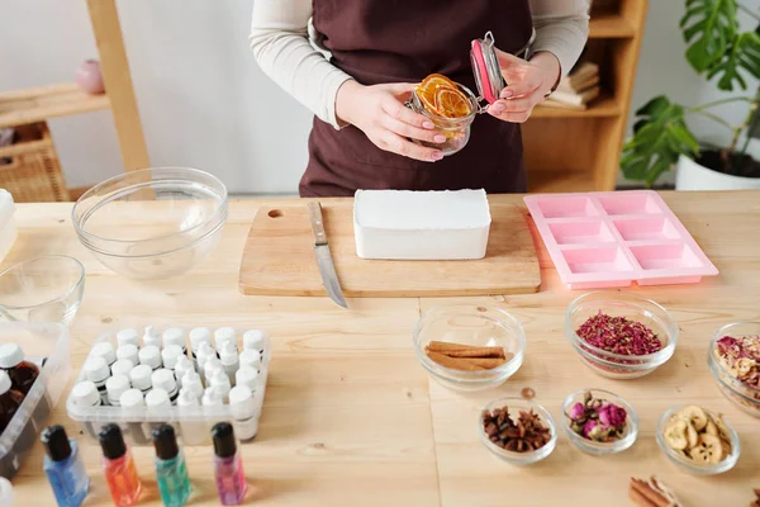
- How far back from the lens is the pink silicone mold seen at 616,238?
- approximately 1.42 metres
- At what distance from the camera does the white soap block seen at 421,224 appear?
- approximately 1.37 metres
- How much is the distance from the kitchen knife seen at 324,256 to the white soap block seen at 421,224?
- approximately 0.14 metres
